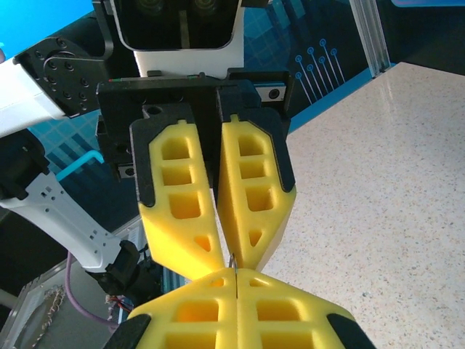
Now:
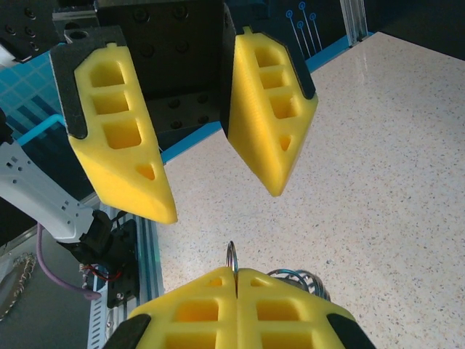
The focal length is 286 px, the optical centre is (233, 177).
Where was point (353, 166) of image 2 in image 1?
[385, 192]
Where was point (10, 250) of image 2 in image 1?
[42, 283]
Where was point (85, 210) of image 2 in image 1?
[113, 240]
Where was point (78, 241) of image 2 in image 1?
[104, 270]
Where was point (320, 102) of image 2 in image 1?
[346, 131]
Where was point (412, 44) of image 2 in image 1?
[438, 71]
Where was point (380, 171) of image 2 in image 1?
[415, 197]
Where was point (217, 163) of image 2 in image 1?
hidden
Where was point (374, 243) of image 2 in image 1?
[415, 273]
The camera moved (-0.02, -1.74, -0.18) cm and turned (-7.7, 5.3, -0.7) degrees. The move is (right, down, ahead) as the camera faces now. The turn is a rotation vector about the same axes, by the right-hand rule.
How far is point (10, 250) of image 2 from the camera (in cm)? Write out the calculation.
Match in image 1: (42, 283)
Lens distortion: small
Without the rotation = (42, 283) rotated by (7.7, -5.3, 0.7) degrees = (9, 244)
Parallax in y = 244 - 250 = -6 px, too small to triangulate
Estimated depth ≈ 86.2 cm
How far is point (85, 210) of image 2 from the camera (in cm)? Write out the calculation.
Match in image 1: (113, 240)
Lens distortion: small
Without the rotation = (113, 240) rotated by (7.7, -5.3, 0.7) degrees = (83, 201)
Parallax in y = 201 - 210 = -9 px, too small to triangulate
Estimated depth ≈ 51.0 cm
